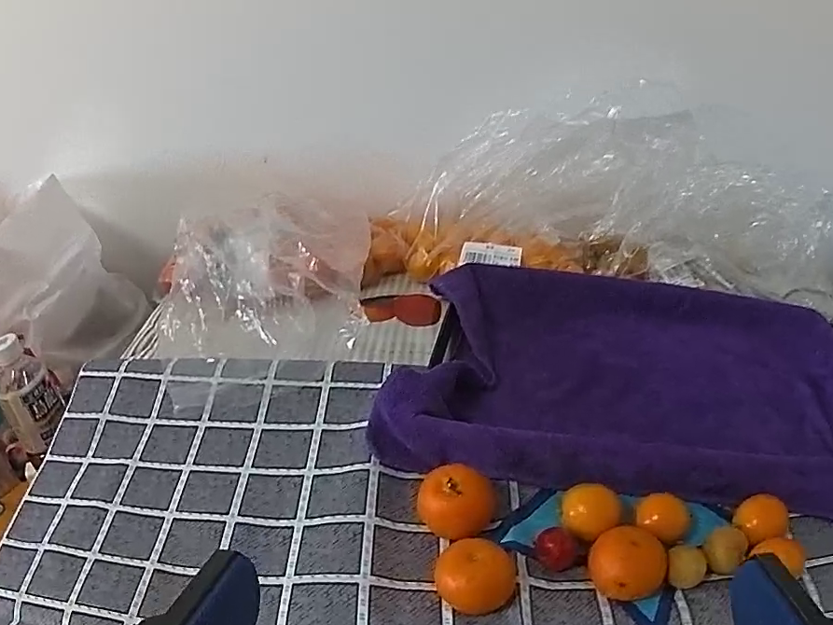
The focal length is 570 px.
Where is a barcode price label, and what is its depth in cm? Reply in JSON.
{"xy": [476, 252], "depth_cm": 51.5}
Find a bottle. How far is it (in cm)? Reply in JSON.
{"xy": [30, 395], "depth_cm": 39.2}
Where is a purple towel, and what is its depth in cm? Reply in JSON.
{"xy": [636, 387], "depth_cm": 41.7}
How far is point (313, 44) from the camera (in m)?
0.476
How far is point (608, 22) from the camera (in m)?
0.473
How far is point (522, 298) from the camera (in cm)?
48.0
